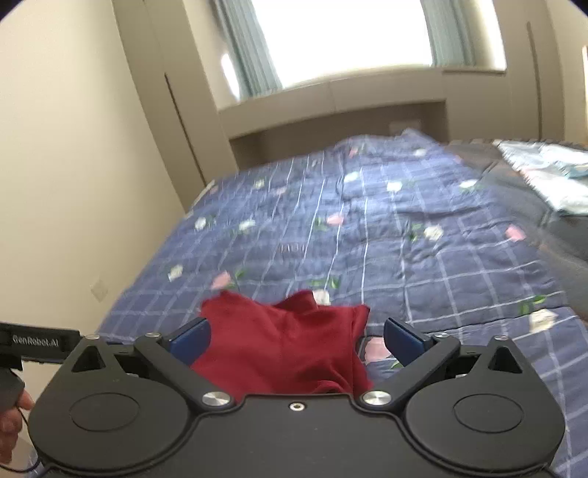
> Tell me the distance from the camera to the surface at column 125, row 269.
1) 2.1 m 2) 1.4 m
2
> Tell me the distance from the camera to the surface at column 391, row 94.
1) 2.7 m 2) 0.6 m 3) 0.3 m 4) 1.3 m
4
> Tell me the distance from the camera to the surface at column 237, row 92.
1) 1.8 m 2) 4.9 m 3) 8.2 m 4) 3.0 m
1
> Tell me the distance from the camera to the surface at column 237, row 211.
1) 0.9 m 2) 2.2 m 3) 1.4 m
1
> Tell me the distance from the camera to the surface at column 145, row 161.
1) 3.1 m 2) 1.6 m
2
> Tell me the distance from the camera to the surface at column 269, row 169.
1) 4.2 m 2) 2.2 m 3) 1.1 m
3
> Judge whether the surface at column 359, row 112 lies more than 1 m away from the camera.
1) Yes 2) No
1
